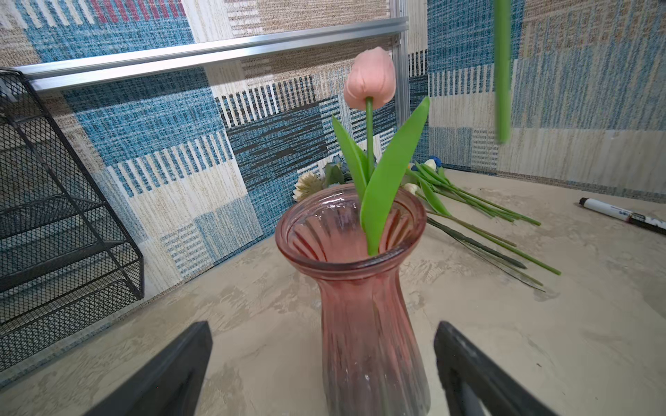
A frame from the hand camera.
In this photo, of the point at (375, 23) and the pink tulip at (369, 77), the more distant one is the point at (375, 23).
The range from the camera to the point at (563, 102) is 19.0 in.
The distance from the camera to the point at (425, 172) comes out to 24.6 in.
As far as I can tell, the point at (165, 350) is 3.0 in from the camera.
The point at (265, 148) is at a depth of 21.8 in.
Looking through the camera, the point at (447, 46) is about 24.3 in away.
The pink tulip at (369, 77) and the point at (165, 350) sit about 6.7 in from each other.
